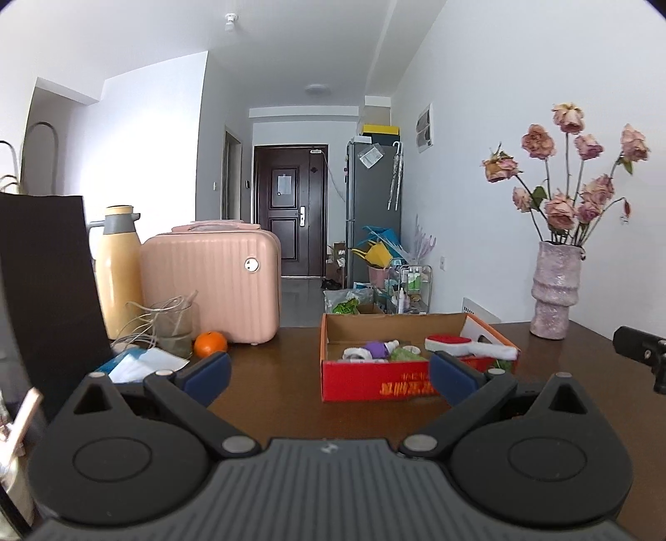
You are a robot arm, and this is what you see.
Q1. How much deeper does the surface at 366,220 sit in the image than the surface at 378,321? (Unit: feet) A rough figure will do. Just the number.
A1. 8

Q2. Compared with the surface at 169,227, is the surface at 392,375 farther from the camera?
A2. no

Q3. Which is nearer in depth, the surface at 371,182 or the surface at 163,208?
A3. surface at 163,208

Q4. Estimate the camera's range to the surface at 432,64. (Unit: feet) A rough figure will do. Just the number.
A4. 6

